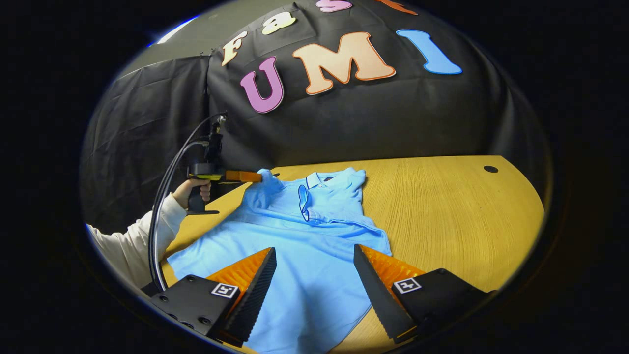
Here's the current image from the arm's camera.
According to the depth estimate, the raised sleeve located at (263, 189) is 0.416m from the camera.
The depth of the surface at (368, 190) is 0.366m.
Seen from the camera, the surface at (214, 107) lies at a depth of 0.765m.
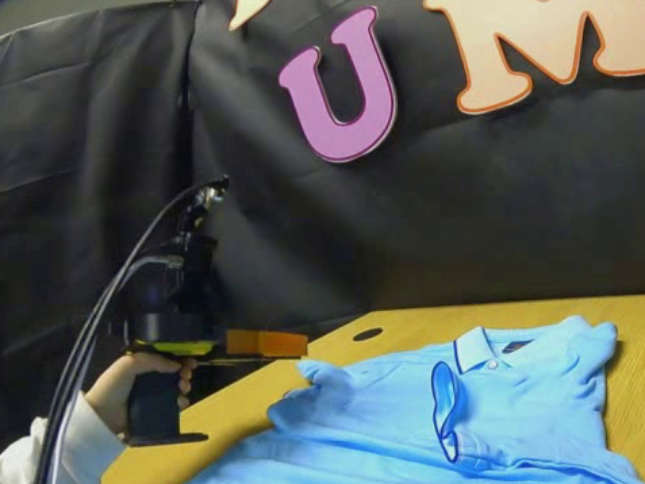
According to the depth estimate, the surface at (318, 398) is 0.448m from the camera.
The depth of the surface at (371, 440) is 0.312m.
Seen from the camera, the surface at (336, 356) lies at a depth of 0.621m.
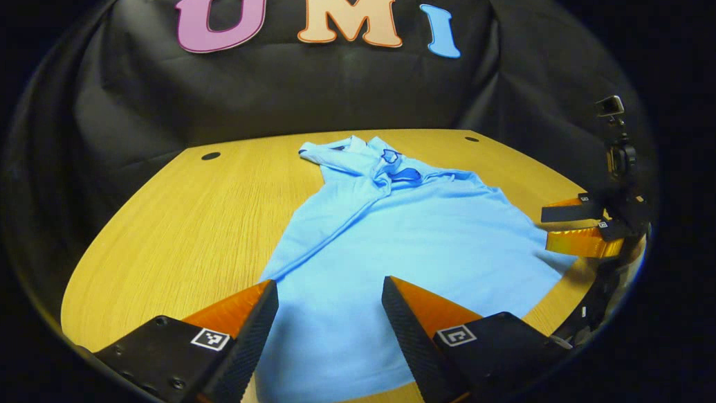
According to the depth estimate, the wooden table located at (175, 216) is 0.254m from the camera.
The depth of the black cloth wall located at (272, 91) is 0.527m.
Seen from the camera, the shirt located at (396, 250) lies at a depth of 0.239m.
